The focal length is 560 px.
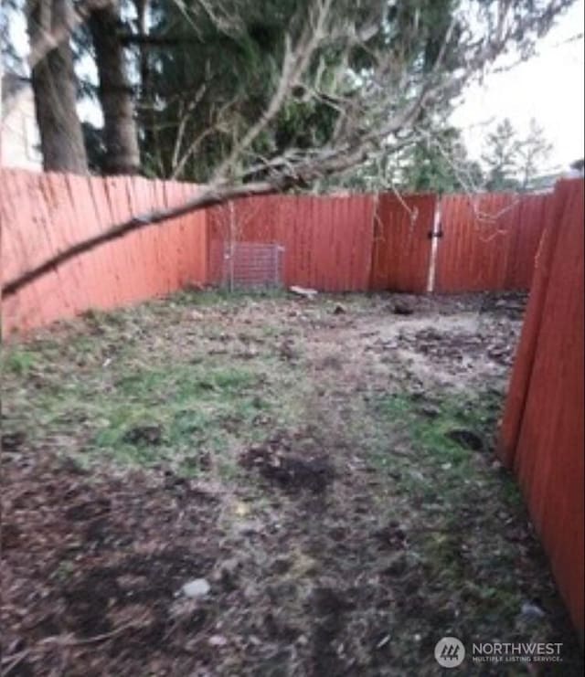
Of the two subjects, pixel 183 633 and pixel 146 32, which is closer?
pixel 183 633

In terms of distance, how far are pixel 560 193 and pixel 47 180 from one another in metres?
4.38

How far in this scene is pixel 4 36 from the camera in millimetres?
3867

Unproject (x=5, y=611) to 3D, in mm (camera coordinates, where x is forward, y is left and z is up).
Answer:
(2076, 1066, -1017)

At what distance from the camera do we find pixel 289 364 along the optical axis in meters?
4.91

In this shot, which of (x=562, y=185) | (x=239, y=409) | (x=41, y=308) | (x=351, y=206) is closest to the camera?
(x=562, y=185)

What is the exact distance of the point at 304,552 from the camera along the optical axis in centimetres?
243

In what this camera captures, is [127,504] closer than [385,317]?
Yes

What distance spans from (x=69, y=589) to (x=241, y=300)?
6.24 m

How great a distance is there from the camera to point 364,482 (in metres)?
2.94

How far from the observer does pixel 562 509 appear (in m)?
2.02

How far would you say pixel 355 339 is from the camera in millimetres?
5953

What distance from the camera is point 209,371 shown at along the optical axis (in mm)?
4562

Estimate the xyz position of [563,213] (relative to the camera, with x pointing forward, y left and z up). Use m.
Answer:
(2.45, -1.19, 0.55)

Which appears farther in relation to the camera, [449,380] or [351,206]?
[351,206]

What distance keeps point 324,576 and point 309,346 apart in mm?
3426

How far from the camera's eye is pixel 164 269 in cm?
790

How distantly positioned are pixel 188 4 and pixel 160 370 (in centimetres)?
429

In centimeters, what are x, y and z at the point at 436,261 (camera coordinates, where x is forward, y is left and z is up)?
(924, -238, 127)

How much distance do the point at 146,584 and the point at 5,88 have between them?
116 inches

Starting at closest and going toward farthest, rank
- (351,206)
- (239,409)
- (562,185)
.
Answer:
(562,185) < (239,409) < (351,206)

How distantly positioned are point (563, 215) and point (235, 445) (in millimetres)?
2106

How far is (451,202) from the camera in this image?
356 inches
